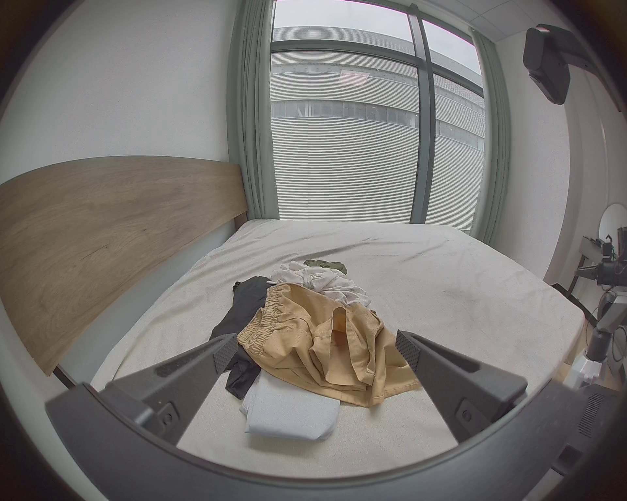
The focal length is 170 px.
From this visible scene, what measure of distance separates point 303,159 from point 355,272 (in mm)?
1143

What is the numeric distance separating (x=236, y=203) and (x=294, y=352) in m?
1.181

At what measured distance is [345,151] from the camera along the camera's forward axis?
1332 millimetres

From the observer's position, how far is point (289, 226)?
1222 mm

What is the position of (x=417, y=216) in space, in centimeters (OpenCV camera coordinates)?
(104.0, -33.5, 148.1)

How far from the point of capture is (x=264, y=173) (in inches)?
48.77

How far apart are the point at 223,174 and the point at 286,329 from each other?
3.559ft

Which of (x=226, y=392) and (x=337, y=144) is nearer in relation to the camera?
(x=226, y=392)

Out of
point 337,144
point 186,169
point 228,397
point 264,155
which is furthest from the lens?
point 337,144

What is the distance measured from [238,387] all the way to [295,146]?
1.566m

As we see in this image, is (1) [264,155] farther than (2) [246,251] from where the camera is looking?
Yes

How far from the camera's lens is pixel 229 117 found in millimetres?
1049

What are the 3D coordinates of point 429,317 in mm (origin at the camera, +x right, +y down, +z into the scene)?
(352, 201, 423)

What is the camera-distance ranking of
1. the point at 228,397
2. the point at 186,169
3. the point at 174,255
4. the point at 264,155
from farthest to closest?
the point at 264,155 → the point at 186,169 → the point at 174,255 → the point at 228,397

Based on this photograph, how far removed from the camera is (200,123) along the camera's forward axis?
74.0 cm

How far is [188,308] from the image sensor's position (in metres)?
0.431

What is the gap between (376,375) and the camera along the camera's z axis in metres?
0.247

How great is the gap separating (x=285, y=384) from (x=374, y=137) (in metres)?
1.721

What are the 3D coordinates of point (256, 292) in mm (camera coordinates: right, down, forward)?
(-162, 123, 478)

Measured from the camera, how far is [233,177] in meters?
1.120

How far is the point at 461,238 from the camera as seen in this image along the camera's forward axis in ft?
3.497

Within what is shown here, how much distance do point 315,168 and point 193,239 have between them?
1.123 m

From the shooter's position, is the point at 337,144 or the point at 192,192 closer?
the point at 192,192
